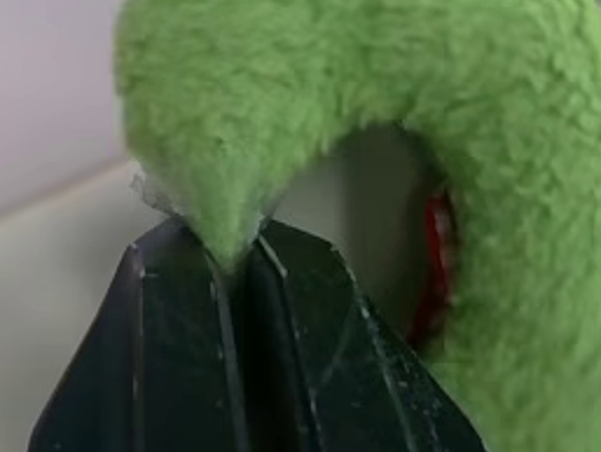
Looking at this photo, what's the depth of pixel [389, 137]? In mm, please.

98 mm.

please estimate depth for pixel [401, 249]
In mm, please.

105 mm.

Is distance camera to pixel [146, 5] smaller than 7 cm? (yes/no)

No.

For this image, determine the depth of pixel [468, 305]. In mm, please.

95 mm.

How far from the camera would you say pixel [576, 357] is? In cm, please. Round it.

9 cm.

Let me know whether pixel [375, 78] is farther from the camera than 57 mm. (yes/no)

Yes.

